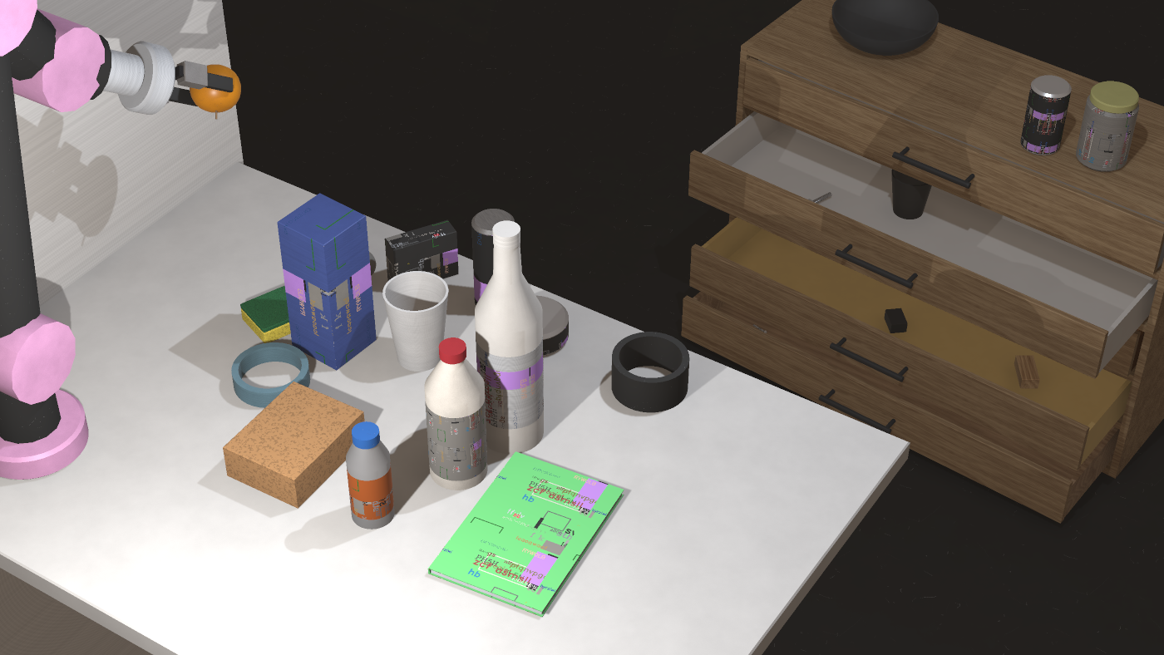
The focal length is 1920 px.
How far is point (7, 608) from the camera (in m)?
2.605
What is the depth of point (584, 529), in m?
2.136
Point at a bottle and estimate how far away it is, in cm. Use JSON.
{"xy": [456, 419], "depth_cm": 212.2}
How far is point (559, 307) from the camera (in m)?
2.389
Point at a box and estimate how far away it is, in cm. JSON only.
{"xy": [327, 280], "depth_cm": 225.9}
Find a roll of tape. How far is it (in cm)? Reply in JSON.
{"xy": [263, 357], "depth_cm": 235.4}
